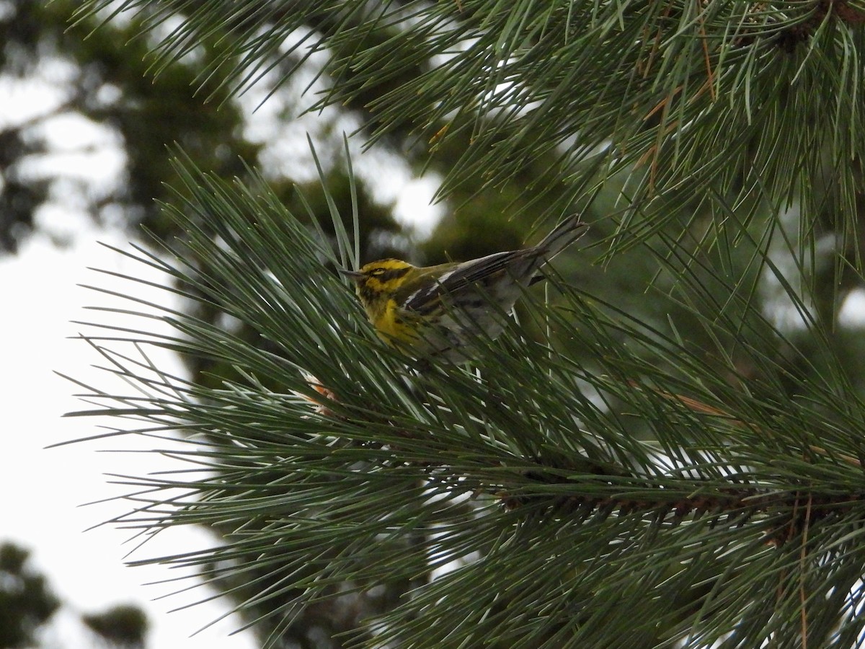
The physical width of the bird perched on branch comes out to 4.2 centimeters.
